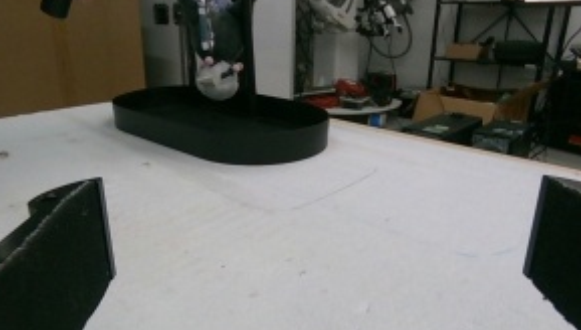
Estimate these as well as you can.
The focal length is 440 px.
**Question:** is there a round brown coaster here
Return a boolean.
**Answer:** false

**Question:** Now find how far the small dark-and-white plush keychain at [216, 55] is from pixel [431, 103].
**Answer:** 232.3 cm

